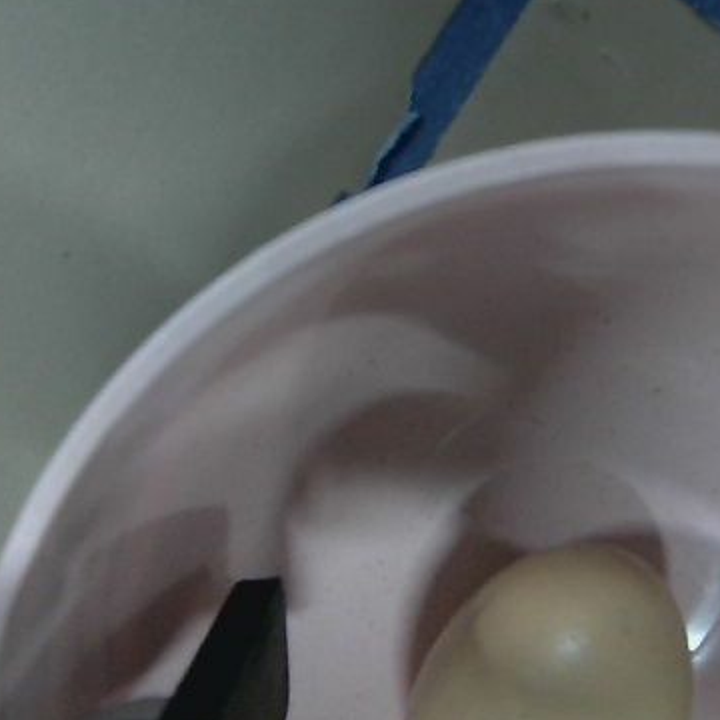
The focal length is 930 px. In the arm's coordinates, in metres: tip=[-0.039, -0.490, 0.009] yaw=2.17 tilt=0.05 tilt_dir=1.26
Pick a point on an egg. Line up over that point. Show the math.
Egg: pixel (567, 653)
Going straight down, the gripper lands at: (561, 599)
Gap right in the image ≈ -0.002 m
Gap up in the image ≈ 0.001 m
Image right, in the arm's axes = (cos(yaw), sin(yaw)) = (cos(2.17), sin(2.17)) = (-0.564, 0.826)
Image up, in the arm's axes = (-sin(yaw), cos(yaw)) = (-0.826, -0.564)
Move = gap right × image right + gap up × image up = -0.002 × (-0.564, 0.826) + 0.001 × (-0.826, -0.564) = (0.000, -0.002) m
New position = tip + move = (-0.039, -0.490) + (0.000, -0.002) = (-0.039, -0.492) m
Length of the move = √(0.000² + (-0.002)²) = 0.002 m
Lined up before moving (within 0.02 m)? 0.002 < 0.02, so yes
